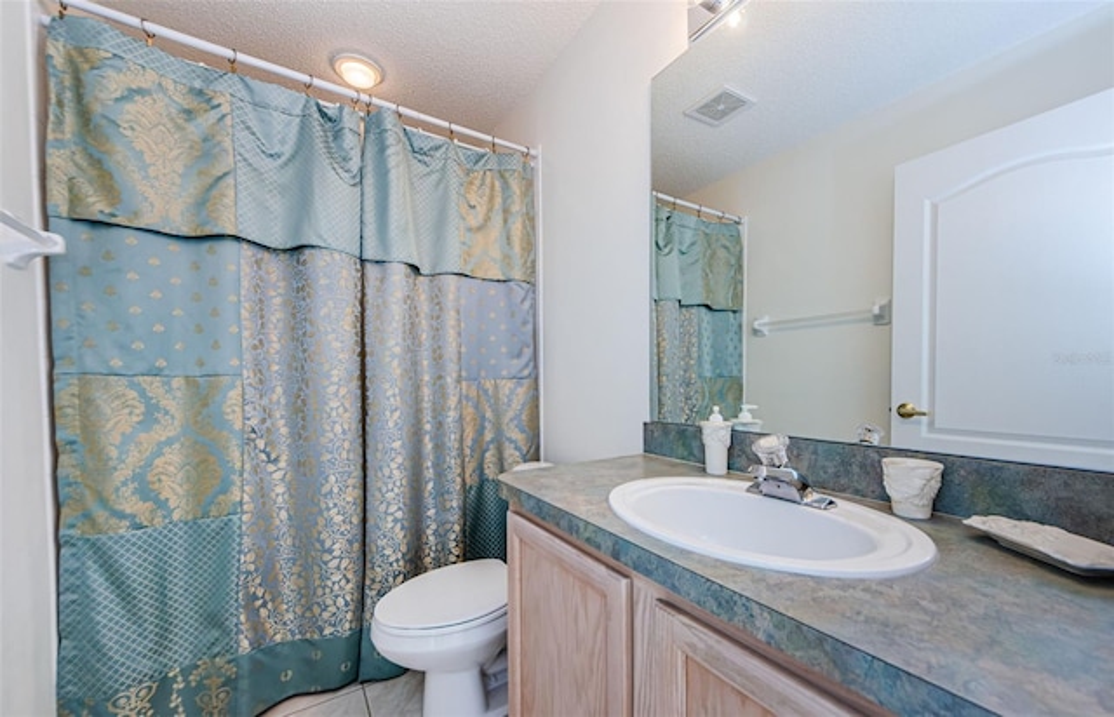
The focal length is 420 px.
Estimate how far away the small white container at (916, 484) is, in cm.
70.5
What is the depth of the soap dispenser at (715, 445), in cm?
103.8
